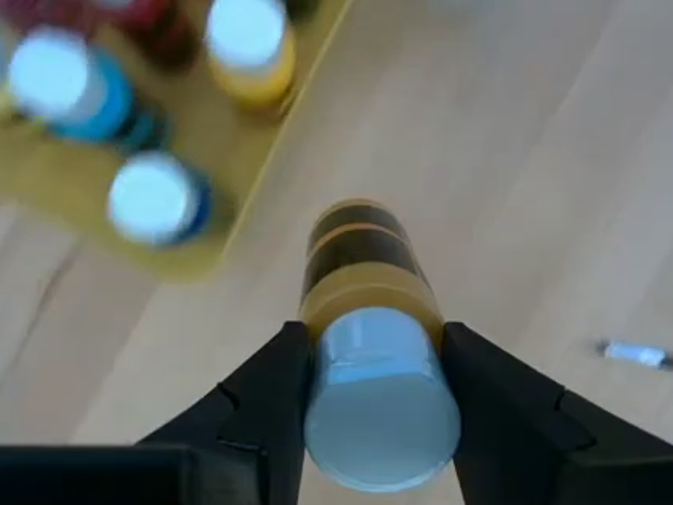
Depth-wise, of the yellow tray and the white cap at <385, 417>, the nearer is the white cap.
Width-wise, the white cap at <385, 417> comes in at 0.024 m.
